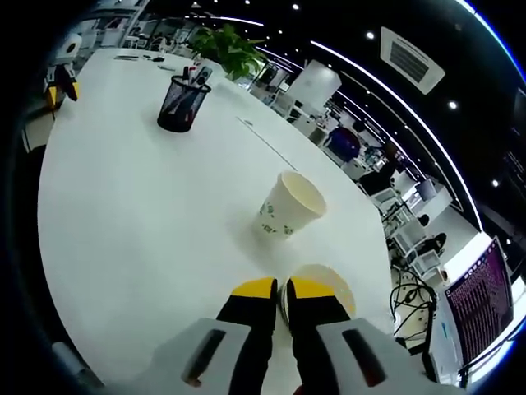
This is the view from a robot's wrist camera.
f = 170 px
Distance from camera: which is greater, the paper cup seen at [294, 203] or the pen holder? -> pen holder
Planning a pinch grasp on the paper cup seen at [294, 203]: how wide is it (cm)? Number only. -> 5.9
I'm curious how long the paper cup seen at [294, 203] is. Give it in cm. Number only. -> 9.0
